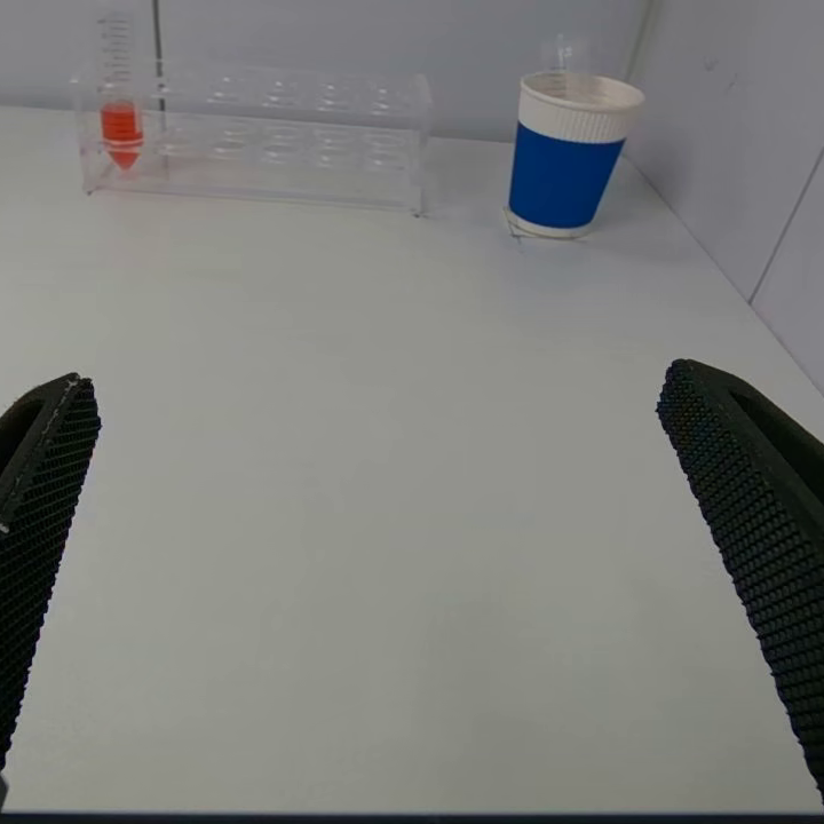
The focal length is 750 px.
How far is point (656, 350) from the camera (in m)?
0.402
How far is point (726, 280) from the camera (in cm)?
47.3
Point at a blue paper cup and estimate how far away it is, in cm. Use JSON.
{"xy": [577, 107], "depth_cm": 44.5}
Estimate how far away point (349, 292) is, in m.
0.431
